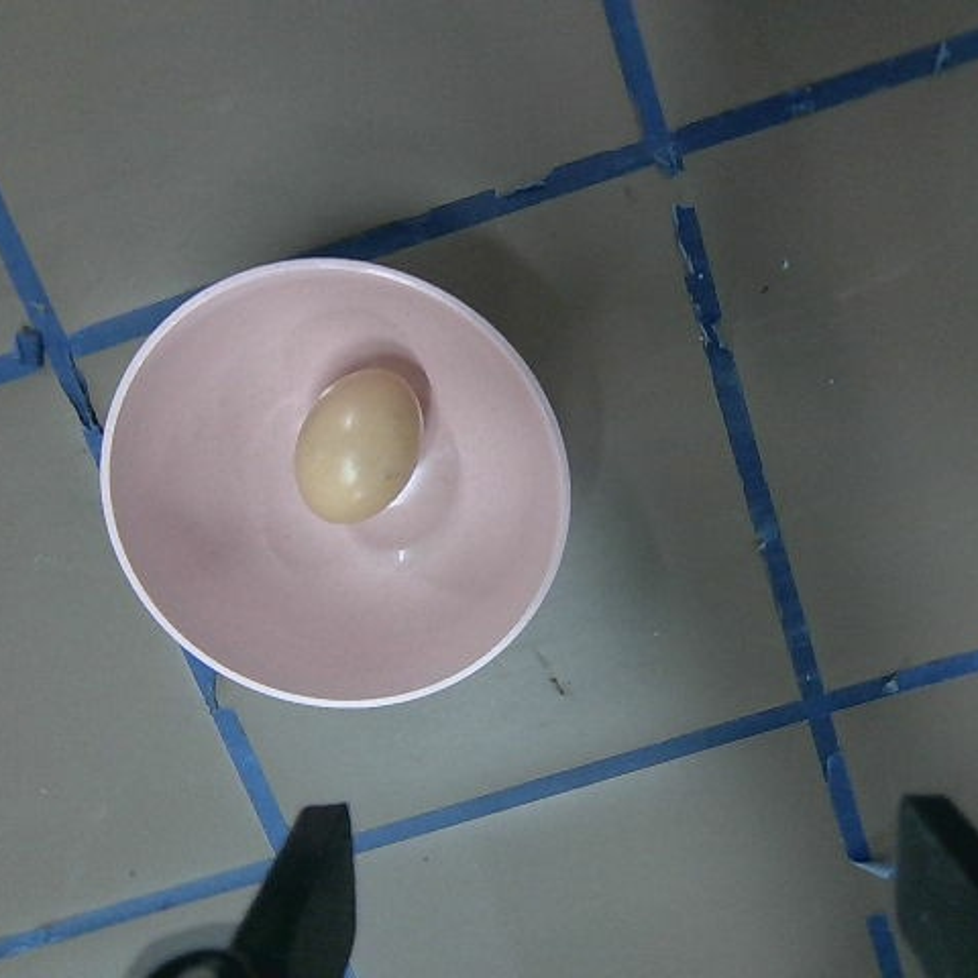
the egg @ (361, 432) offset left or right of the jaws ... left: 7.6cm
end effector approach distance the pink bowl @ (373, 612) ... 19.5cm
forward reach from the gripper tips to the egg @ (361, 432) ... 17.3cm
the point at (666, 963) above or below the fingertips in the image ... below
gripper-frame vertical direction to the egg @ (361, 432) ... up
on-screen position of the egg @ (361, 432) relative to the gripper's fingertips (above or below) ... above
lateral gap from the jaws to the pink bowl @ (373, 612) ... left: 7.7cm
